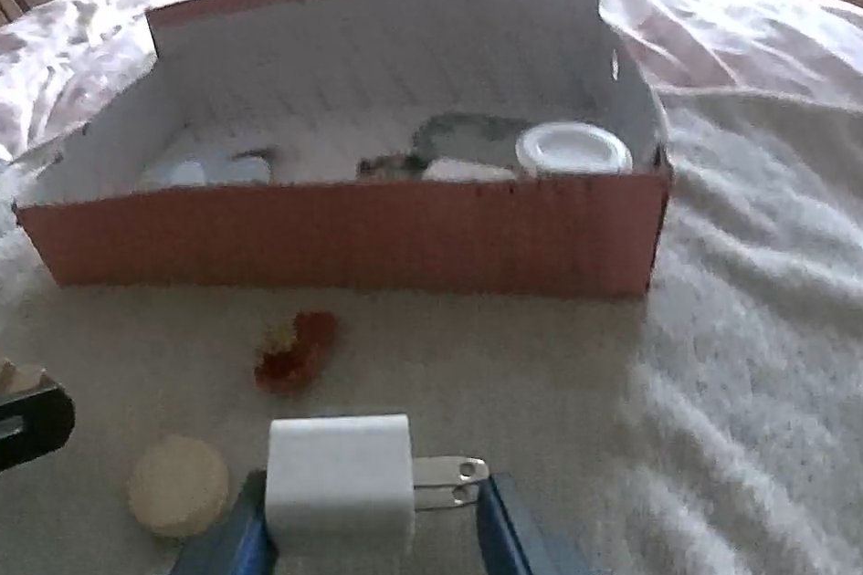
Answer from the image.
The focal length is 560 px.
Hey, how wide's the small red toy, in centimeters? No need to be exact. About 2 centimetres, judging by the image.
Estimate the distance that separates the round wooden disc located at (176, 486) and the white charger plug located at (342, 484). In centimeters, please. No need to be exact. They're about 7 centimetres apart.
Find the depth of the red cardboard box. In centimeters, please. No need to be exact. Around 19 centimetres.
